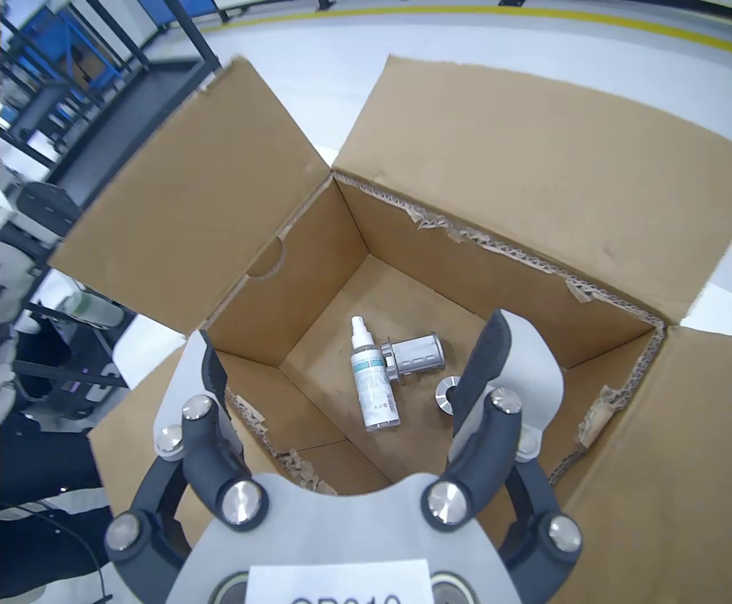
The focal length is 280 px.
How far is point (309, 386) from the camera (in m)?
0.38
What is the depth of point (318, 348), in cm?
39.6
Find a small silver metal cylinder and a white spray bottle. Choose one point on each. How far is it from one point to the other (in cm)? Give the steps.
Small silver metal cylinder: at (423, 353), depth ≈ 30.6 cm
White spray bottle: at (380, 412), depth ≈ 29.7 cm
Gap in the image plane ≈ 7.7 cm
Depth gap = 30.6 − 29.7 = 0.9 cm
Straight-line distance = √(gap in the image plane² + depth gap²) = √(7.7² + 0.9²) = 7.8 cm
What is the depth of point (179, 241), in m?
0.23
